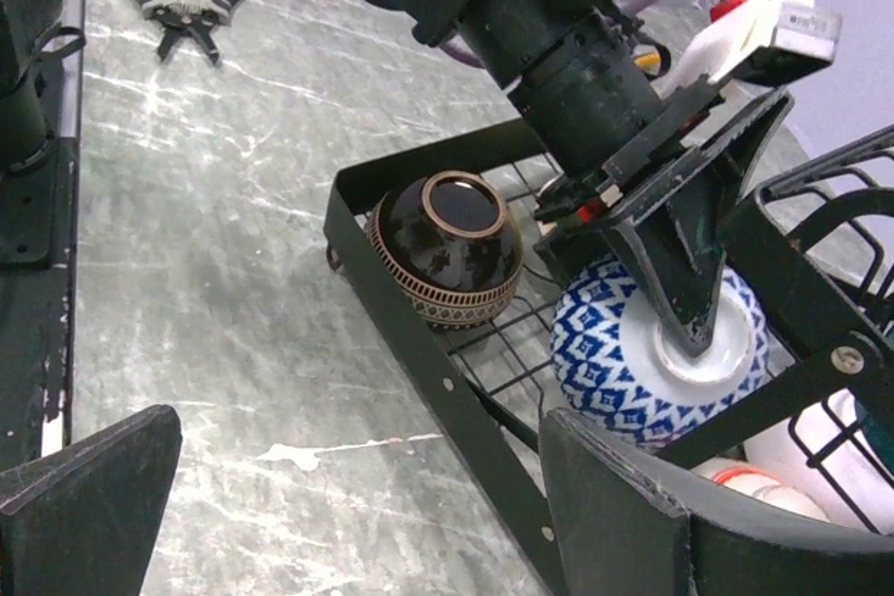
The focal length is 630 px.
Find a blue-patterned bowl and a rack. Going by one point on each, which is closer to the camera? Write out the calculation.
Blue-patterned bowl: at (644, 389), depth ≈ 31.2 cm
Rack: at (835, 202), depth ≈ 16.6 cm
Comparison: 16.6 < 31.2
Closer: rack
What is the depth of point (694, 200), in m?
0.286
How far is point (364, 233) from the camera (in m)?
0.407
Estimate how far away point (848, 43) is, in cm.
62.1
